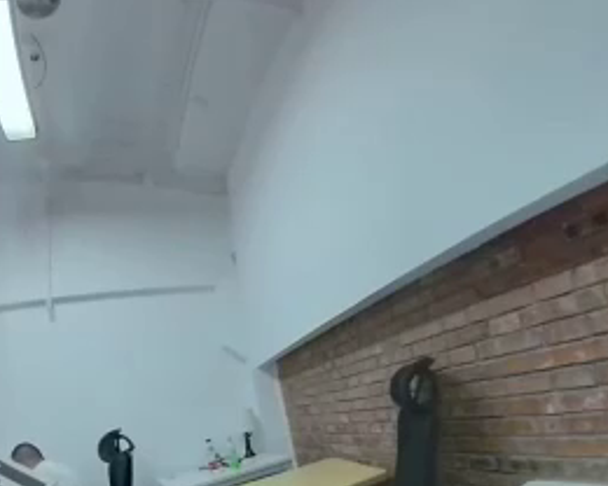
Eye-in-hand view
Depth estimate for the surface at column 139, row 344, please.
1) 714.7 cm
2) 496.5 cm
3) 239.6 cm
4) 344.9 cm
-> 3
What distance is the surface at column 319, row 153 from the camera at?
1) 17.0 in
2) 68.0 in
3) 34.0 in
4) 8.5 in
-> 2
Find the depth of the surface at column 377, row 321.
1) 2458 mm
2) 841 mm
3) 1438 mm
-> 3
